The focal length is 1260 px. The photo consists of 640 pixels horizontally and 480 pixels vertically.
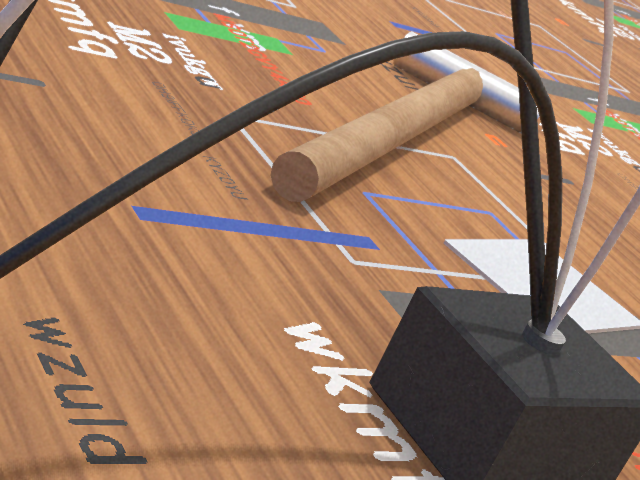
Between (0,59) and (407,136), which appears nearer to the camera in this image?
(0,59)

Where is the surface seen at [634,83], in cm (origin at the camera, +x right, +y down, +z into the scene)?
(29.7, -14.8, 119.3)

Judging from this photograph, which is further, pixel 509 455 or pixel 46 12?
pixel 46 12

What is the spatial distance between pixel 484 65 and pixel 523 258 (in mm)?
382

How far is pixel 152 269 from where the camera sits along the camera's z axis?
0.495 m

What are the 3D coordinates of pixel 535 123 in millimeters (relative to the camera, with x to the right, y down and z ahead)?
(75, -41, 442)

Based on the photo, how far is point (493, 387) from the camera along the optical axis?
0.429 meters

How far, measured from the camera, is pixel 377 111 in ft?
2.322

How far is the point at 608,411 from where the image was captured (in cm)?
44.2

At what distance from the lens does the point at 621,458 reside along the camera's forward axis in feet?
1.524

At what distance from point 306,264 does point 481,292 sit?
0.102m

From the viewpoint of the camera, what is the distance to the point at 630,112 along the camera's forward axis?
3.537ft

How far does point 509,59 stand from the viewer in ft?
1.204

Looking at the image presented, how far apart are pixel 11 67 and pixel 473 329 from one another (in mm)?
290

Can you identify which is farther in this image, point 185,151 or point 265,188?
point 265,188

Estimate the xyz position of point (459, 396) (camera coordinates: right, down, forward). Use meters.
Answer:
(0.049, 0.055, 0.441)

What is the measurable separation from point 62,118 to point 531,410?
0.278m

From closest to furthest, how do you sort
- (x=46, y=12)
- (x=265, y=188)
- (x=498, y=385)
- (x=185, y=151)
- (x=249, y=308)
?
1. (x=185, y=151)
2. (x=498, y=385)
3. (x=249, y=308)
4. (x=265, y=188)
5. (x=46, y=12)

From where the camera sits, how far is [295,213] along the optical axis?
60.0cm

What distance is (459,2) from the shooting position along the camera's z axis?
1194 millimetres

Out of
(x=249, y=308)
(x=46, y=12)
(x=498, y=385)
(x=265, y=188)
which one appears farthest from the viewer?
(x=46, y=12)

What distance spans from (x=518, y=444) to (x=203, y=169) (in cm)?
23.7

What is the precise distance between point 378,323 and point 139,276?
0.107 m
